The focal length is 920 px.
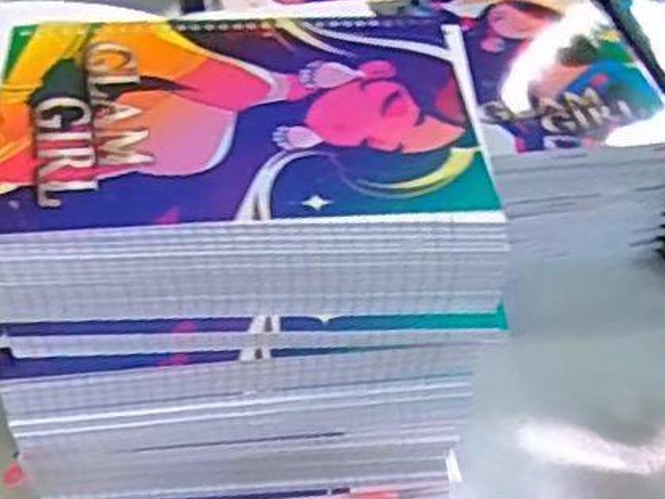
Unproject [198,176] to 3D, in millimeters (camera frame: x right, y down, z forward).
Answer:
(-51, -28, 366)

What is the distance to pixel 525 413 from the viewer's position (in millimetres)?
559

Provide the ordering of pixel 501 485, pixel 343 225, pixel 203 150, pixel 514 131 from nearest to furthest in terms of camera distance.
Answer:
pixel 343 225 < pixel 203 150 < pixel 501 485 < pixel 514 131

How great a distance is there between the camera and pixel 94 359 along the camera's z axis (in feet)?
1.215

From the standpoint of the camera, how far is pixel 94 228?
341mm

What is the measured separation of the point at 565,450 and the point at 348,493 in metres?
0.164

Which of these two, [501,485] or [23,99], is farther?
[501,485]

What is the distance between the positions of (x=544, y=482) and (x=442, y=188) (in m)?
0.247

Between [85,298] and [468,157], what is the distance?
160mm

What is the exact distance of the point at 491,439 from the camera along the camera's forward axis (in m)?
0.548

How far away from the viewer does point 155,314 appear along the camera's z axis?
36.4 cm

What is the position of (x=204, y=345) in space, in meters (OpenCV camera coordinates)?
(-0.050, 0.038, 0.367)

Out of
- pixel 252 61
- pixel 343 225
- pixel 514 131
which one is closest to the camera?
pixel 343 225

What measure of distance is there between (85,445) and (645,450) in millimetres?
335

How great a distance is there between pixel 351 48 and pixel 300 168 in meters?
0.093

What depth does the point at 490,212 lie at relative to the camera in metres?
0.345

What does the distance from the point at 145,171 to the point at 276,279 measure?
0.217 ft

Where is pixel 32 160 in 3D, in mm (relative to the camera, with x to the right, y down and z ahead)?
(-115, -33, 370)

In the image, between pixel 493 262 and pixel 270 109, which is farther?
pixel 270 109

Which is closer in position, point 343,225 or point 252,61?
point 343,225

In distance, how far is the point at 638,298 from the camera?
642 millimetres

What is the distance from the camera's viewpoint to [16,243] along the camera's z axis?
340 mm

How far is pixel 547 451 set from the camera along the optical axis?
0.542 meters
